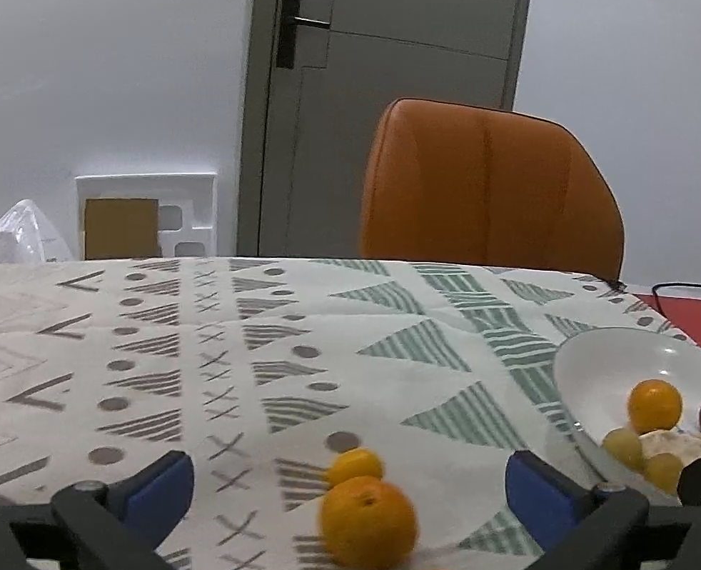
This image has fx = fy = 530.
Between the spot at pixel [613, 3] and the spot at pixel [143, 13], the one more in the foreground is the spot at pixel [613, 3].
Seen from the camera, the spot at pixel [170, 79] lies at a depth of 1.48 metres.
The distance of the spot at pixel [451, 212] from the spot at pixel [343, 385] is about 0.52 metres.
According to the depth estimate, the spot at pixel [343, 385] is 0.32 metres from the camera.
